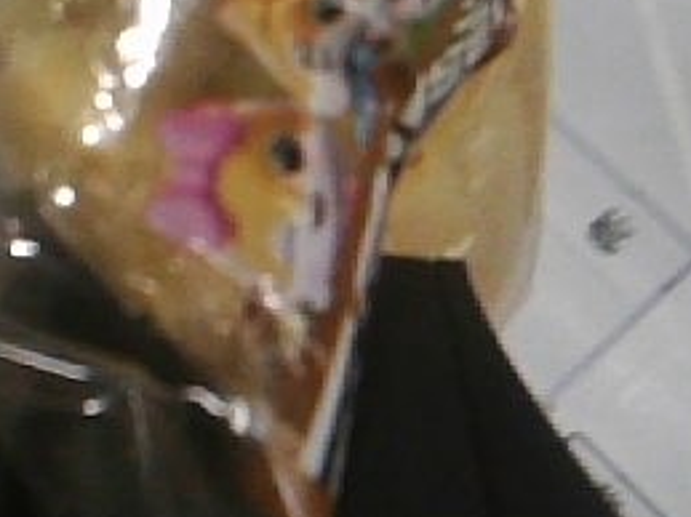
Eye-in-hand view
The distance between the lens and point (x=180, y=214) is 9.6 centimeters.
The camera is separated from point (x=140, y=51) by 10.2 centimeters.
Looking through the camera, point (x=374, y=294) is about 11.0 centimeters away.
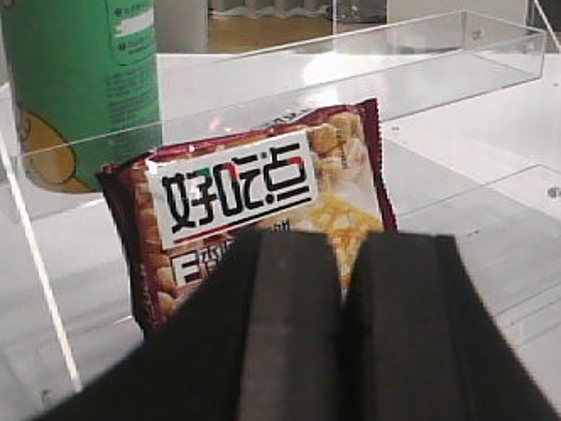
The distance between the lens and point (x=24, y=21) is 35.6 centimeters.
The camera is separated from point (x=146, y=366) by 8.5 centimeters.
Looking through the camera, point (x=340, y=388) is about 8.6 centimeters away.
